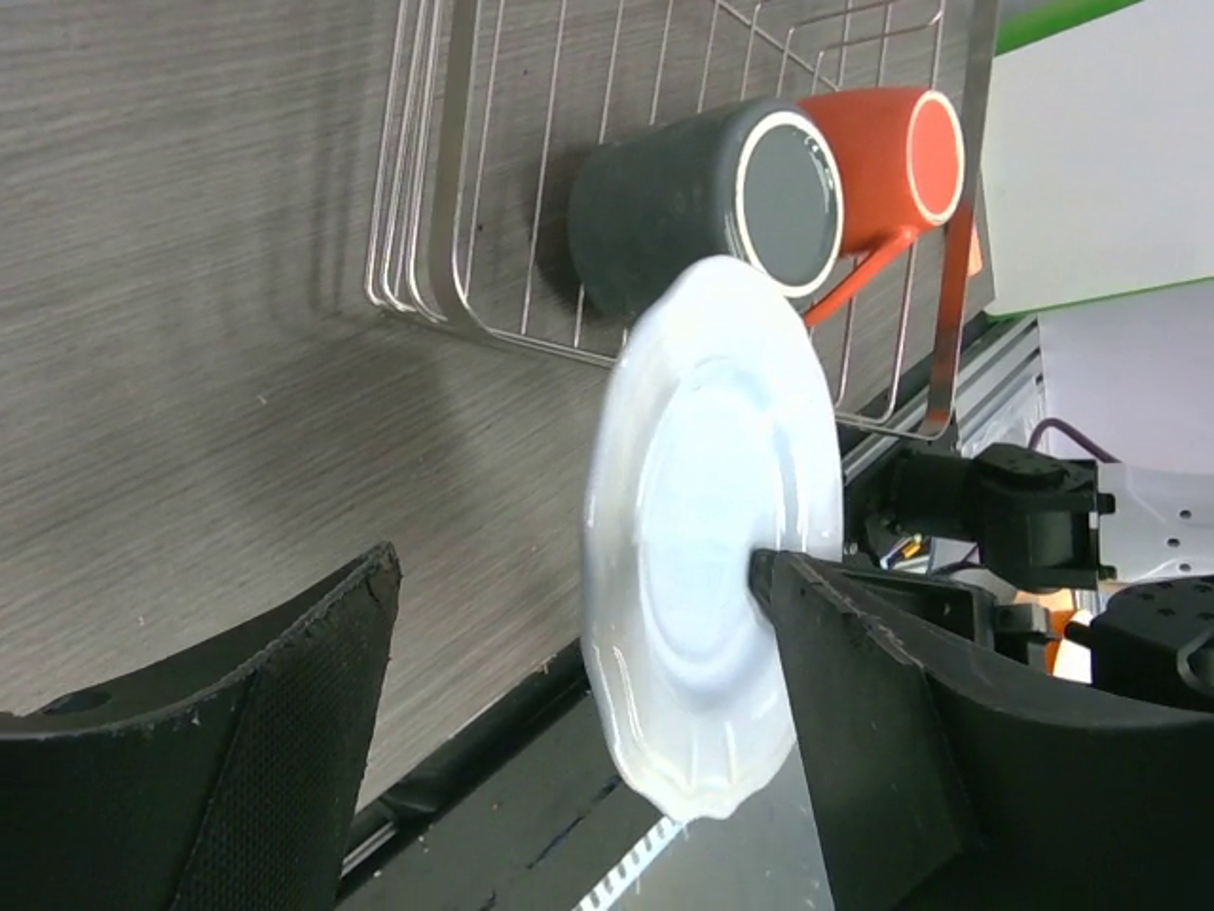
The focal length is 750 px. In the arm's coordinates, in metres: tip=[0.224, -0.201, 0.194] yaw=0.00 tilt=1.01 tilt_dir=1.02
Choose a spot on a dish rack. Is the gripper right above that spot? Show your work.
Dish rack: at (507, 90)
Going straight down, the gripper lands at: (592, 550)
Error right in the picture ≈ 0.093 m (as if seen from straight overhead; perspective puts the point's pixel left of the landing spot)
Error up in the picture ≈ 0.170 m
Picture right, in the arm's axes = (cos(yaw), sin(yaw)) = (cos(0.00), sin(0.00)) = (1.000, 0.000)
Picture up, in the arm's axes = (-sin(yaw), cos(yaw)) = (0.000, 1.000)
Move = error right · picture right + error up · picture up = 0.093 · (1.000, 0.000) + 0.170 · (0.000, 1.000) = (0.093, 0.170) m
Goal = tip + move = (0.224, -0.201) + (0.093, 0.170) = (0.317, -0.031) m
Distance to move = √(0.093² + 0.170²) = 0.194 m
Lined up (within 0.02 m)? 0.194 ≥ 0.02, so no
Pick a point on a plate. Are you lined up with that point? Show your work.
Plate: at (714, 460)
Going straight down, the gripper lands at: (592, 550)
Error right in the picture ≈ 0.062 m
Error up in the picture ≈ 0.015 m
Picture right, in the arm's axes = (cos(yaw), sin(yaw)) = (cos(0.00), sin(0.00)) = (1.000, 0.000)
Picture up, in the arm's axes = (-sin(yaw), cos(yaw)) = (0.000, 1.000)
Move = error right · picture right + error up · picture up = 0.062 · (1.000, 0.000) + 0.015 · (0.000, 1.000) = (0.062, 0.015) m
Goal = tip + move = (0.224, -0.201) + (0.062, 0.015) = (0.286, -0.186) m
Distance to move = √(0.062² + 0.015²) = 0.064 m
Lined up (within 0.02 m)? 0.064 ≥ 0.02, so no
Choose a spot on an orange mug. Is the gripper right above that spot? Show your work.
Orange mug: at (896, 143)
Going straight down, the gripper lands at: (592, 550)
Error right in the picture ≈ 0.209 m
Error up in the picture ≈ 0.142 m
Picture right, in the arm's axes = (cos(yaw), sin(yaw)) = (cos(0.00), sin(0.00)) = (1.000, 0.000)
Picture up, in the arm's axes = (-sin(yaw), cos(yaw)) = (0.000, 1.000)
Move = error right · picture right + error up · picture up = 0.209 · (1.000, 0.000) + 0.142 · (0.000, 1.000) = (0.209, 0.142) m
Goal = tip + move = (0.224, -0.201) + (0.209, 0.142) = (0.433, -0.059) m
Distance to move = √(0.209² + 0.142²) = 0.253 m
Lined up (within 0.02 m)? 0.253 ≥ 0.02, so no
